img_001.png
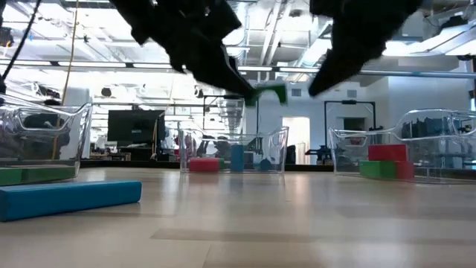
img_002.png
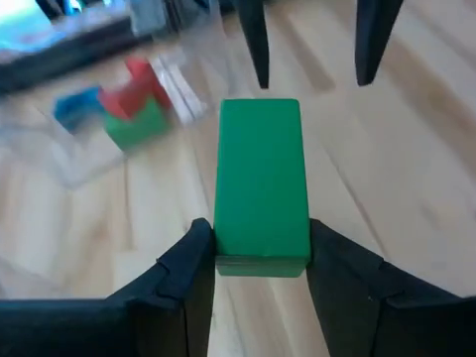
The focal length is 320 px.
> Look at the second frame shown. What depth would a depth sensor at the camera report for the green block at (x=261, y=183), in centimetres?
10.6 cm.
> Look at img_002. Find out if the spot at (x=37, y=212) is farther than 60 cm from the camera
No.
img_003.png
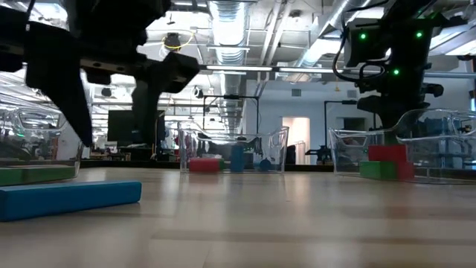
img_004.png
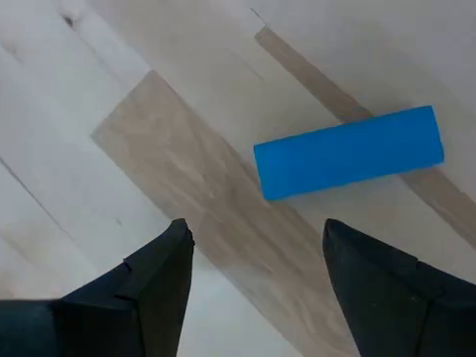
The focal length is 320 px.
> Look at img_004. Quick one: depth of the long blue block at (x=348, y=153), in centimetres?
13.3 cm.
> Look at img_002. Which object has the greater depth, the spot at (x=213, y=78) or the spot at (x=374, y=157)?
The spot at (x=213, y=78).
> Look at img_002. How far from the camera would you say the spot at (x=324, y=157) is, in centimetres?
30.3 cm.
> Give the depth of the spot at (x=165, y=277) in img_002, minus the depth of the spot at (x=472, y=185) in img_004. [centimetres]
-7.8 cm.
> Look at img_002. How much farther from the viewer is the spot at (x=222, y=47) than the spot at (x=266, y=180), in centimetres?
32.7 cm.
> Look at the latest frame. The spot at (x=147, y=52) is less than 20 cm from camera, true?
Yes.
